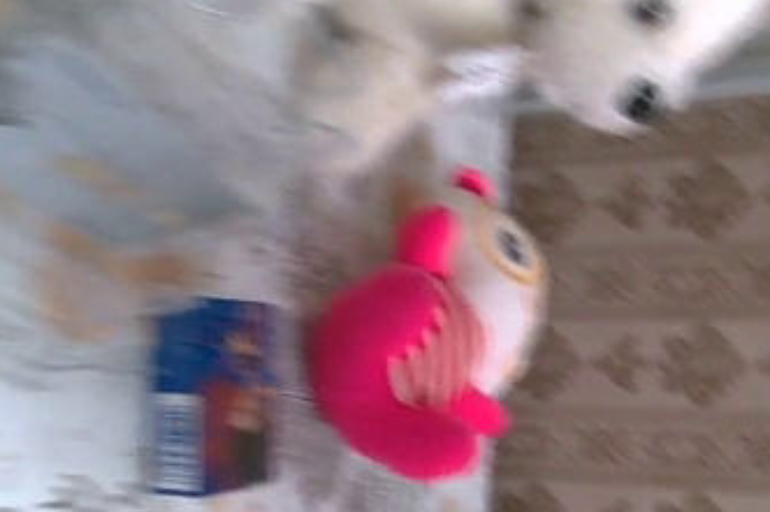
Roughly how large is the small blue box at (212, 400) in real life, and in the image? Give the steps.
Actual span ≈ 7.1 cm
Edge pixels: (212, 300), (212, 494)
Apparent span = 494 − 300 = 194 px
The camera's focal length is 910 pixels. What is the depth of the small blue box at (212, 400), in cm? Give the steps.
Distance = focal length × actual span ÷ apparent span = 910 × 7.1 ÷ 194 = 33.3 cm
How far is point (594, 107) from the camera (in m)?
0.37
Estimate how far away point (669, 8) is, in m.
0.35
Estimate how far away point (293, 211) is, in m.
0.43
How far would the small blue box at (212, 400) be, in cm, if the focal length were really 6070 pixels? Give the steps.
Distance = focal length × actual span ÷ apparent span = 6070 × 7.1 ÷ 194 = 222.1 cm
